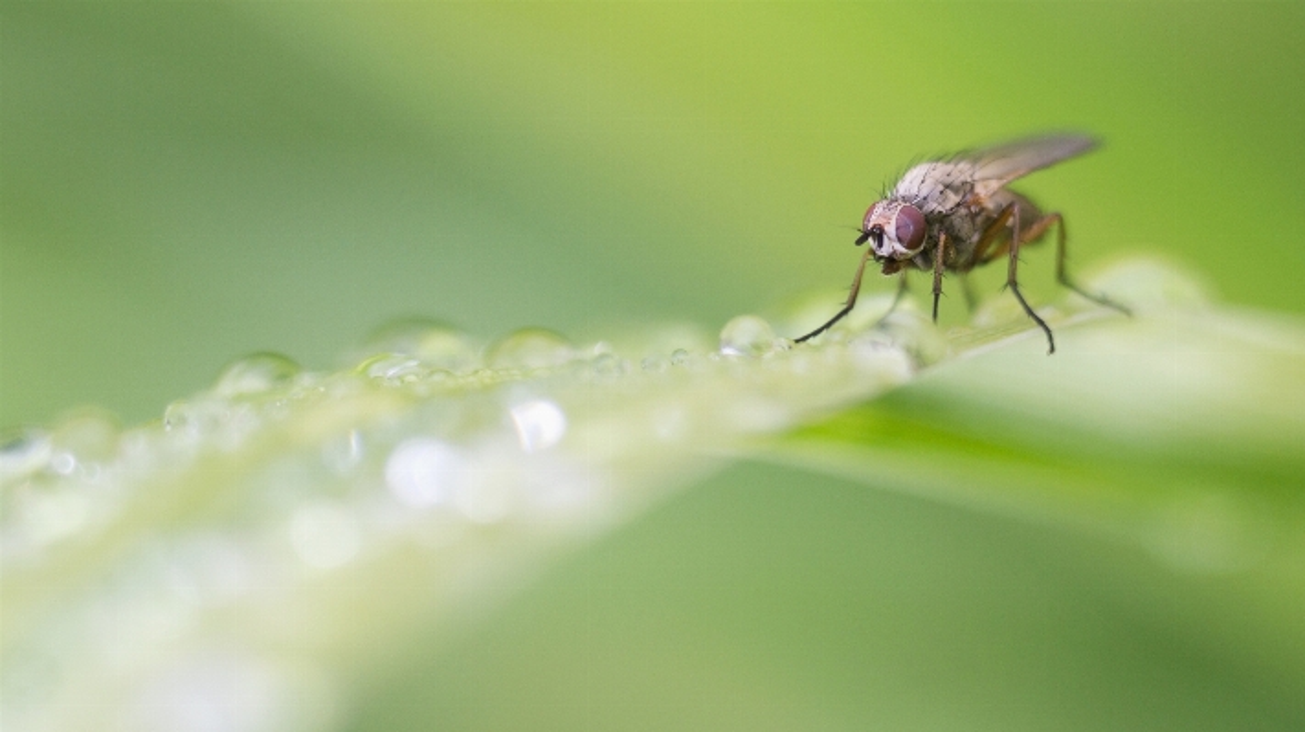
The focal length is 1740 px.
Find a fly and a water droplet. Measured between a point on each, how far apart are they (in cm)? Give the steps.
Fly: at (966, 222), depth ≈ 5.0 cm
Water droplet: at (426, 343), depth ≈ 3.6 cm
Difference across the image ≈ 1.4 cm
Depth difference = 5.0 - 3.6 = 1.4 cm
Straight-line distance = √(difference across the image² + depth difference²) = √(1.4² + 1.4²) = 2.0 cm
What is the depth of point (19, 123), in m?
0.06
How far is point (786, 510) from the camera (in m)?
0.04
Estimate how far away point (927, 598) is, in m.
0.04
